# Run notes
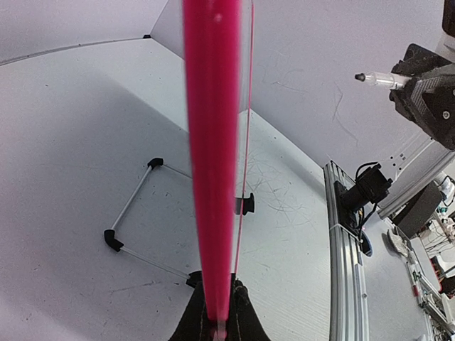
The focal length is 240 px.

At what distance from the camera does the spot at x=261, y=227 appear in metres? 0.385
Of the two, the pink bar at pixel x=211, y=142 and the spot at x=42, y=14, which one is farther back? spot at x=42, y=14
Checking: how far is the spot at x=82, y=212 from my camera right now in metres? 0.236
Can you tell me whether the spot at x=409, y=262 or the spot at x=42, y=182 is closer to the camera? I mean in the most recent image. spot at x=42, y=182
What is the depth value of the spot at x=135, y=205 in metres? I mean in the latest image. 0.285
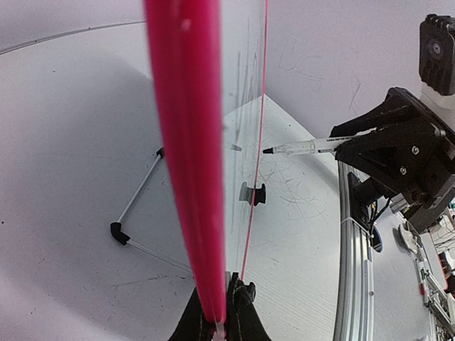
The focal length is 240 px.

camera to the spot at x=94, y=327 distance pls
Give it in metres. 0.164
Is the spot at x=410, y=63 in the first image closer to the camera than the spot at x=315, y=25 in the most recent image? yes
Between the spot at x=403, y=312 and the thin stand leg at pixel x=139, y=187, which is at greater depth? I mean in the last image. spot at x=403, y=312
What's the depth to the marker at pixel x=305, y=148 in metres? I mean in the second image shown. 0.152
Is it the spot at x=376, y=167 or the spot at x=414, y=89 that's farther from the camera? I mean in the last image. spot at x=414, y=89
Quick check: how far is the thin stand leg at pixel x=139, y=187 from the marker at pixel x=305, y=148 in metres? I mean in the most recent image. 0.209
